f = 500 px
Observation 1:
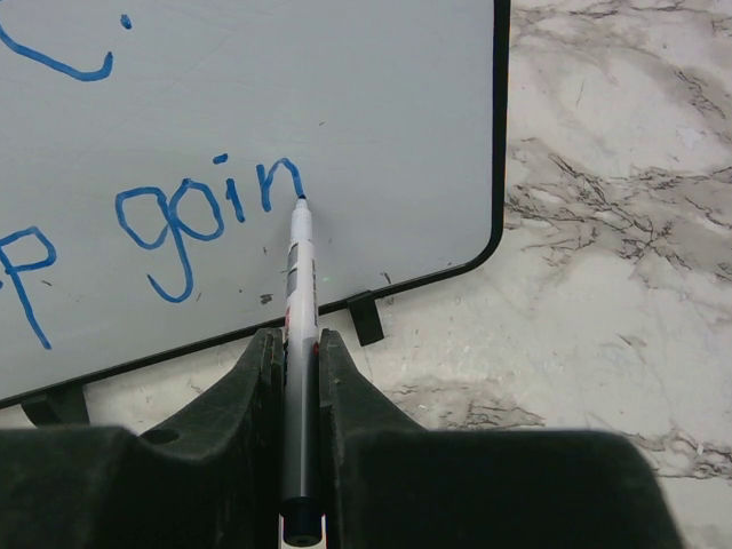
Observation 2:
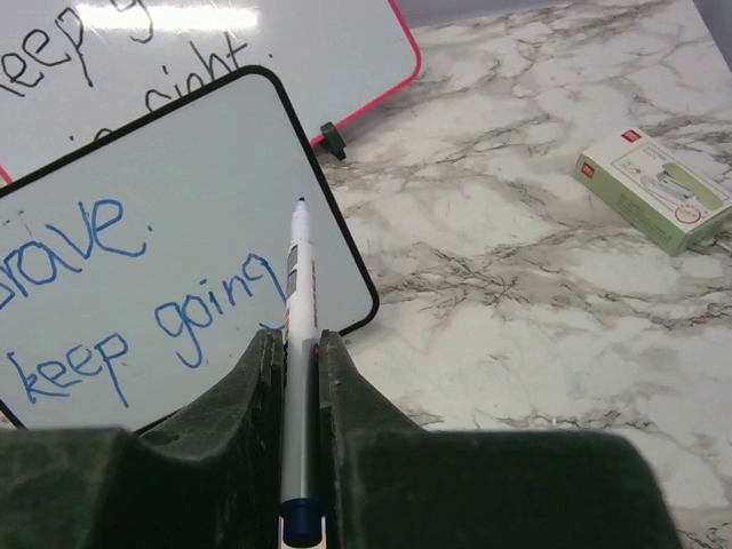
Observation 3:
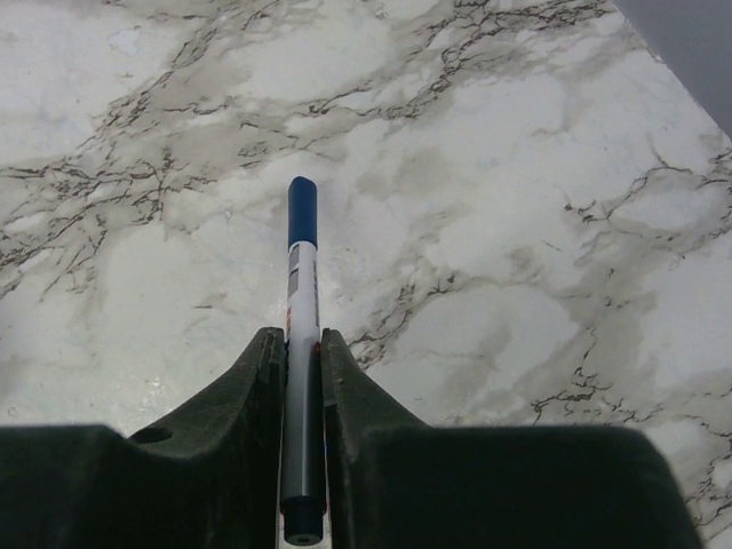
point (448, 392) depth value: 22 centimetres
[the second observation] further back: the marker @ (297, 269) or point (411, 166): point (411, 166)
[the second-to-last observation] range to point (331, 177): 53 centimetres
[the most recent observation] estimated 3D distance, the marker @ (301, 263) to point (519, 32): 17 centimetres
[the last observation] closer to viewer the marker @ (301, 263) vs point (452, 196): the marker @ (301, 263)
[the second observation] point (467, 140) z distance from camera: 52 centimetres
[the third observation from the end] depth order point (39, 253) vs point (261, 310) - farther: point (261, 310)
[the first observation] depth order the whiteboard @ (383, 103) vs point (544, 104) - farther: point (544, 104)
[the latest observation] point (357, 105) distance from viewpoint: 23 centimetres
